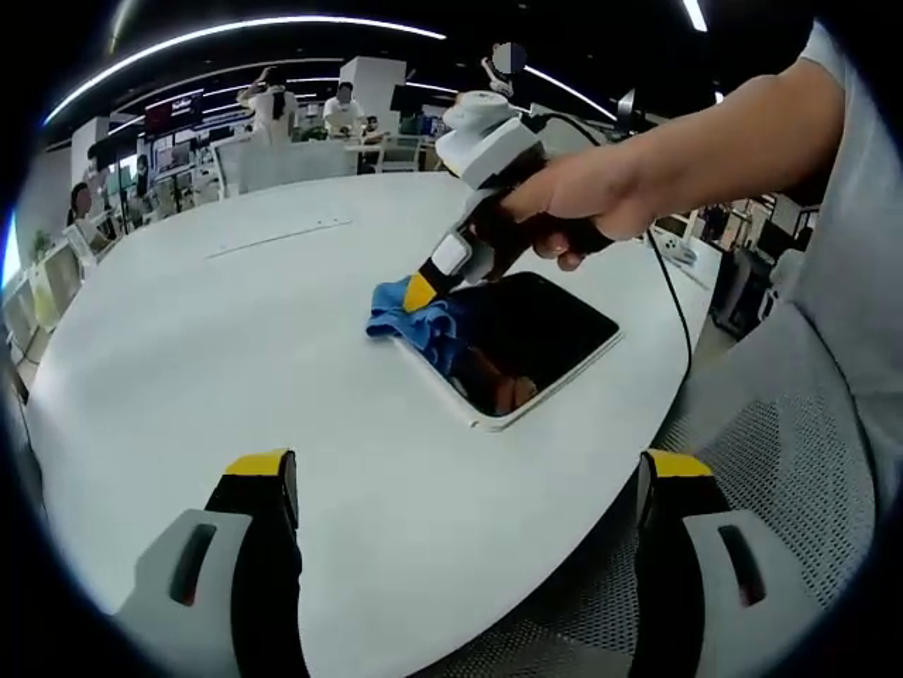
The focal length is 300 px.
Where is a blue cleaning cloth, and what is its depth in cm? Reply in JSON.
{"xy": [431, 328], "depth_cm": 25.8}
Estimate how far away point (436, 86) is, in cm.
357.0
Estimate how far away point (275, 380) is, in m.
0.229
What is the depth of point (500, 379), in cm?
25.7
